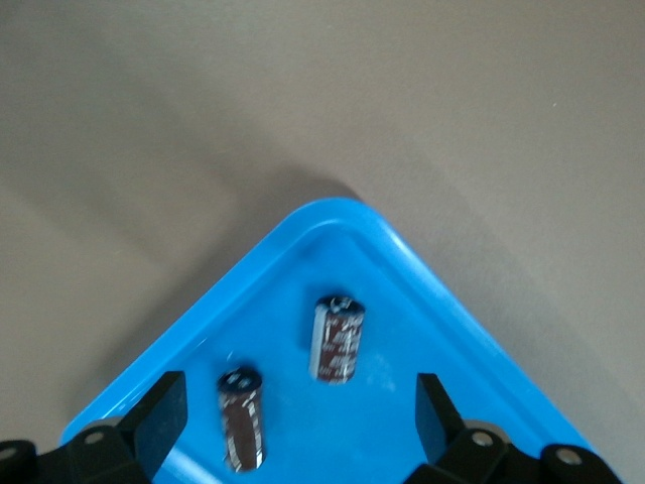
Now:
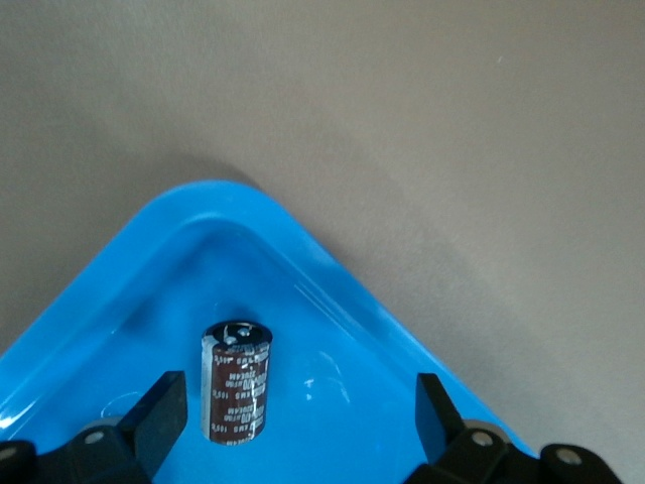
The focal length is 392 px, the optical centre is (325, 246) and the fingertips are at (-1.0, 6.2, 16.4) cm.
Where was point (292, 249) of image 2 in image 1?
[387, 247]
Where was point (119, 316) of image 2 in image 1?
[261, 289]
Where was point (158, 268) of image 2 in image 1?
[288, 256]
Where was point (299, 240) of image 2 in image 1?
[389, 239]
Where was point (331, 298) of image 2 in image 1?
[411, 283]
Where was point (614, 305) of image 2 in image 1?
[644, 303]
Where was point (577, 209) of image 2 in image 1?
[615, 223]
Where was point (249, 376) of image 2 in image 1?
[348, 336]
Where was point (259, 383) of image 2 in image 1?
[354, 342]
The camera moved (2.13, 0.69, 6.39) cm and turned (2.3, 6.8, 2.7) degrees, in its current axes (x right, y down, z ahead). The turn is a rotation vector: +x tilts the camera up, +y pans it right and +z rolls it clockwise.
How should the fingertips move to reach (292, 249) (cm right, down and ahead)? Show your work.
Same point in image 1: (387, 247)
Lens distortion: small
Without the rotation = (387, 247) rotated by (-2.3, -6.8, -2.7) degrees = (340, 261)
Disparity in x = 340 − 292 = 48 px
Pixels from centre = 340 − 325 = 15 px
Depth = (focal length × move right − pixels from centre × move ahead) / disparity = (392 × 2.13 − 15 × 6.39) / 48 = (834.96 − 95.85) / 48 = 739.11 / 48 = 15.4 cm
Right of the camera = (x − centre x) × depth / focal length = (292 − 325) × 15.4 / 392 = -1.3 cm
Down from the camera = (y − centre y) × depth / focal length = (249 − 246) × 15.4 / 392 = 0.1 cm
Offset = (right, down, depth) − fingertips = (-1.3, 0.1, 15.4) − (-1.0, 6.2, 16.4) = (-0.3, -6.1, -1.0) cm
Between the fingers? no
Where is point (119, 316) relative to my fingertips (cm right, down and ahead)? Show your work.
Same point in image 1: (261, 289)
Lens distortion: small
Without the rotation = (261, 289) rotated by (-2.3, -6.8, -2.7) degrees = (214, 311)
Disparity in x = 214 − 119 = 95 px
Pixels from centre = 214 − 325 = -111 px
Depth = (focal length × move right − pixels from centre × move ahead) / disparity = (392 × 2.13 − (-111) × 6.39) / 95 = (834.96 − (-709.29)) / 95 = 1544.25 / 95 = 16.3 cm
Right of the camera = (x − centre x) × depth / focal length = (119 − 325) × 16.3 / 392 = -8.6 cm
Down from the camera = (y − centre y) × depth / focal length = (316 − 246) × 16.3 / 392 = 2.9 cm
Offset = (right, down, depth) − fingertips = (-8.6, 2.9, 16.3) − (-1.0, 6.2, 16.4) = (-7.6, -3.3, -0.1) cm
Between the fingers? no
